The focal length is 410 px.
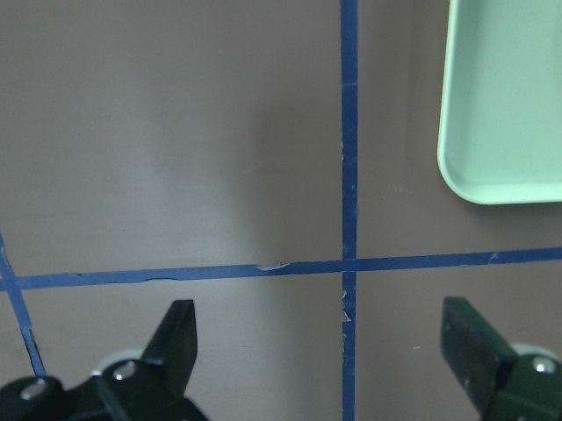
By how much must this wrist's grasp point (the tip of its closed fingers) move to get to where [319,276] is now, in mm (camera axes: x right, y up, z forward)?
(10, -9, 129)

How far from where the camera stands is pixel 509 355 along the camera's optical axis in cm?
10.7

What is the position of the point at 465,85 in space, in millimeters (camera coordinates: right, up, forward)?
(105, 73, 242)

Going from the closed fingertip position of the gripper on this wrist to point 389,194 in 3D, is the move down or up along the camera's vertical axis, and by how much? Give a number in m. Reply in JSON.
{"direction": "up", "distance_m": 0.048}

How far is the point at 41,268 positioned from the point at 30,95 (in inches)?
4.66

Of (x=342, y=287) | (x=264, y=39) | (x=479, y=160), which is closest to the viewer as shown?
(x=264, y=39)

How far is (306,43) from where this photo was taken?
235mm

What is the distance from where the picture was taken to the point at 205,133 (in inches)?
9.95

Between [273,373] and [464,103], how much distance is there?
0.769 feet

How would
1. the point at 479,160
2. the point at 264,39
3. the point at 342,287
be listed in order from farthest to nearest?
the point at 342,287
the point at 479,160
the point at 264,39

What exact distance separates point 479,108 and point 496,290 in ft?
0.435

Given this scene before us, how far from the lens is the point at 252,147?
25.6cm

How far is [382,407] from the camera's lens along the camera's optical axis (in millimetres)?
331

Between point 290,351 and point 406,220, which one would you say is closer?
point 406,220

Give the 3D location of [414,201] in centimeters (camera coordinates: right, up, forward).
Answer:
(8.2, 0.5, 26.9)

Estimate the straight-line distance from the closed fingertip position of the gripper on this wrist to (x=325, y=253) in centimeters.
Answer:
12.4

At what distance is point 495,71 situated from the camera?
9.46 inches

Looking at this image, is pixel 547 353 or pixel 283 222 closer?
pixel 283 222

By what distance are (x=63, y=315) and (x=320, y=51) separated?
256 mm

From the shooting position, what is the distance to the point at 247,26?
23.2 centimetres

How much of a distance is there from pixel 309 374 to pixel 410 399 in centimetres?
8.6

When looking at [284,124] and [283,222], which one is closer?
[284,124]

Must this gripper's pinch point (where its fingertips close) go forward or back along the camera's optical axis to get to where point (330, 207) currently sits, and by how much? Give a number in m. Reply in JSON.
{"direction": "forward", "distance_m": 0.111}

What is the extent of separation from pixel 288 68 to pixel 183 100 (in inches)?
2.58

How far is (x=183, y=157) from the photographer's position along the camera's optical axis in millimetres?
258

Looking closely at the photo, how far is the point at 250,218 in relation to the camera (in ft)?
0.894

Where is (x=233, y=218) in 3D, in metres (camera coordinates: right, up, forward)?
(-0.036, -0.007, 0.273)
